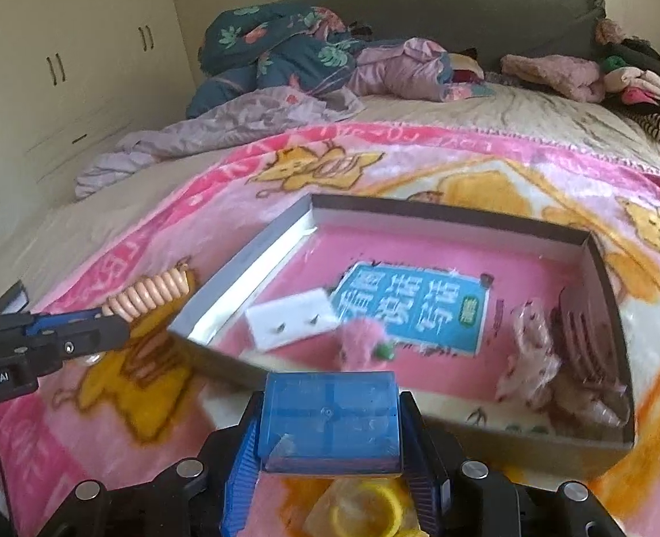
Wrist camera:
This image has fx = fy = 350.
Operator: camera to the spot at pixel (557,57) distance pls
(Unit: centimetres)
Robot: The camera is 114.4cm from the spot at pixel (557,57).
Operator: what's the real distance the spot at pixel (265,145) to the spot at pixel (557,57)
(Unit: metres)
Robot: I'd say 1.451m.
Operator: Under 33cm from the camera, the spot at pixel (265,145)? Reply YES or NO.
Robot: NO.
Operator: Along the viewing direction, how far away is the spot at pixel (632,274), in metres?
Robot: Around 0.262m.
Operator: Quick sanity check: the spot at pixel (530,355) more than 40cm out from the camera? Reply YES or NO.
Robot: NO.
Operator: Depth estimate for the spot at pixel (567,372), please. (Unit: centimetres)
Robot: 16.3cm, roughly.
